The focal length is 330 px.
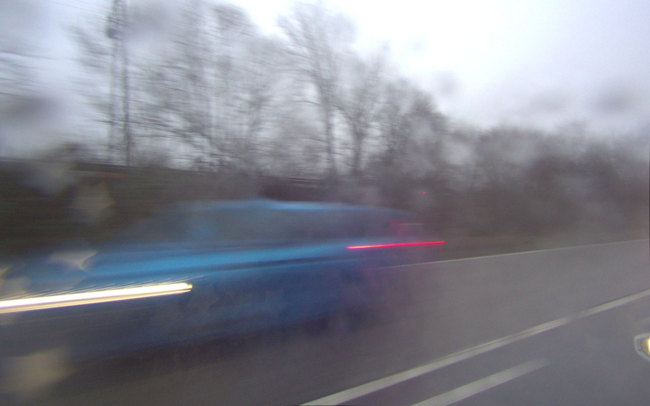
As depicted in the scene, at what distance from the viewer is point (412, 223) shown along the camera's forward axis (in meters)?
4.71

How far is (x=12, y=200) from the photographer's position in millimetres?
8650

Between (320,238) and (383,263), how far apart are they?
3.22 feet

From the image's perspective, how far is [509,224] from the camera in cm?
2001

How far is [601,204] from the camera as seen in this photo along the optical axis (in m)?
27.6

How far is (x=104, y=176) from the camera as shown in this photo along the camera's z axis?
1086 centimetres

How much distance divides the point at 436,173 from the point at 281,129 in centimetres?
959

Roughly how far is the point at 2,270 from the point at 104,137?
475cm

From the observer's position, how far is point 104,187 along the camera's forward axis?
9.99 meters

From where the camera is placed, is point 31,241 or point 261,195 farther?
point 261,195

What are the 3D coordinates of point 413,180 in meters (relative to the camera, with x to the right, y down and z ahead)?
(5.41, -1.52, 20.83)

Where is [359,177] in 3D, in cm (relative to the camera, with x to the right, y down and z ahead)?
(171, -148, 1803)

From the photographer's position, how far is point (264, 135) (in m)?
19.1

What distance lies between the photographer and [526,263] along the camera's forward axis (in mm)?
8691

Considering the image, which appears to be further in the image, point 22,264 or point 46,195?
point 46,195

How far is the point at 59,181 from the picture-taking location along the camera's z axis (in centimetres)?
950

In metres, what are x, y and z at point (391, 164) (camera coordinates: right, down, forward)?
(4.10, -2.53, 21.29)

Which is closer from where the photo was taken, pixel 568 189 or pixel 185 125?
pixel 185 125

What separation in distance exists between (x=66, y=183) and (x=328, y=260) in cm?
995

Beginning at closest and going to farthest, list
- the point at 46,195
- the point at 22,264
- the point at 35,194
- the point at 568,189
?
the point at 22,264 < the point at 46,195 < the point at 35,194 < the point at 568,189

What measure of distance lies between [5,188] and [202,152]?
48.3 ft

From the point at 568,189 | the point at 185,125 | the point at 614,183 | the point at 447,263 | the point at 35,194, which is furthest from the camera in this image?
the point at 614,183

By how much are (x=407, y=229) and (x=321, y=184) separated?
12583 mm
